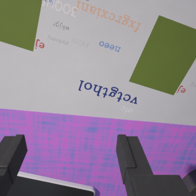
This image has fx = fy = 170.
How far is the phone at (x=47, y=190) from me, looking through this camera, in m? Its depth is about 0.256 m.
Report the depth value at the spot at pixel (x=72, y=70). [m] The depth is 0.185 m.
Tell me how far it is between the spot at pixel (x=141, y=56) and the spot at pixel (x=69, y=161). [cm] It comes to 17.4 cm.
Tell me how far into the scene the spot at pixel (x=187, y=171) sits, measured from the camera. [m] Looks like 0.265 m.
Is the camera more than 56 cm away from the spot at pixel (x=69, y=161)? No.
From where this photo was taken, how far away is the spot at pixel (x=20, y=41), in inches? It's roughly 6.6 in from the lens.
